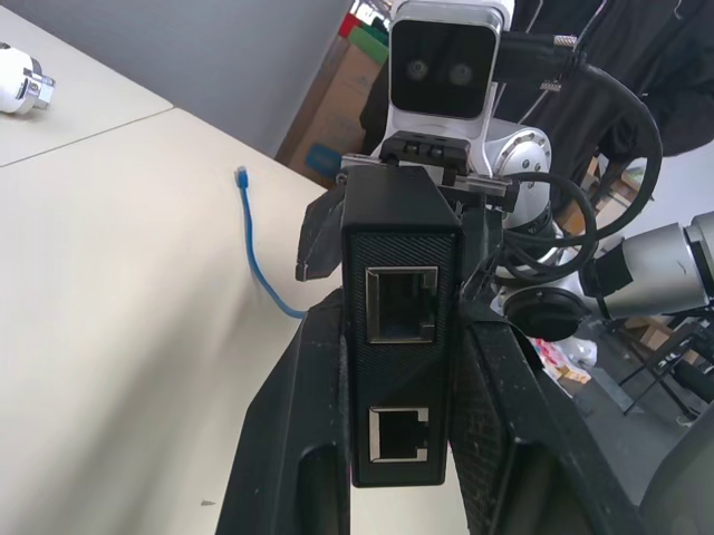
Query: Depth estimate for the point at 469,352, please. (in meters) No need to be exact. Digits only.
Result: 0.07
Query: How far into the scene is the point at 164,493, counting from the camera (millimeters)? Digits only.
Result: 201
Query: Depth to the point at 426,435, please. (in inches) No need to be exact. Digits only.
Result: 3
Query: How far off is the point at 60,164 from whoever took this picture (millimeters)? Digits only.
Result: 358
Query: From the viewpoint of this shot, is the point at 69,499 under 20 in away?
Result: yes
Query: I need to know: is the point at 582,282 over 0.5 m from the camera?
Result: no
